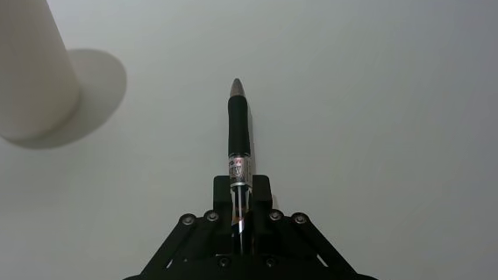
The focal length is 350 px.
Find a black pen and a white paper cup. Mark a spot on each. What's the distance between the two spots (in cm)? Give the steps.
Black pen: pixel (238, 106), depth ≈ 21.0 cm
White paper cup: pixel (3, 66), depth ≈ 17.7 cm
Offset across the image ≈ 12.5 cm
Depth offset = 21.0 - 17.7 = 3.3 cm
Total distance = √(offset across the image² + depth offset²) = √(12.5² + 3.3²) = 12.9 cm
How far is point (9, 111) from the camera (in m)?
0.200
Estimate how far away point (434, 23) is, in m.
0.271
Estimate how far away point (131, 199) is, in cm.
19.4
